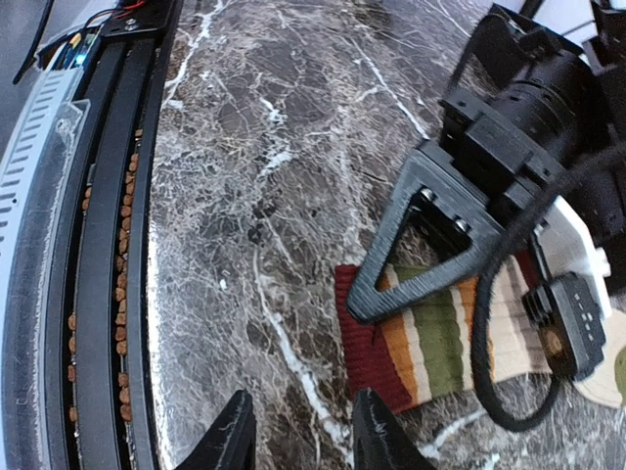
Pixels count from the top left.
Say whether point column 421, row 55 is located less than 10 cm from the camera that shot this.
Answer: Nope.
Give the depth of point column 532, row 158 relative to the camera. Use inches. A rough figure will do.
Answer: 4
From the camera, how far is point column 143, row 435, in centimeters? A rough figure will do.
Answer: 13
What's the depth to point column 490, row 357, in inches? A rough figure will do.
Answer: 7
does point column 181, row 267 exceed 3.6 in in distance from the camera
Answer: Yep.
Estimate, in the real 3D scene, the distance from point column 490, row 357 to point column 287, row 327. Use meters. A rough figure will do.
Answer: 0.12
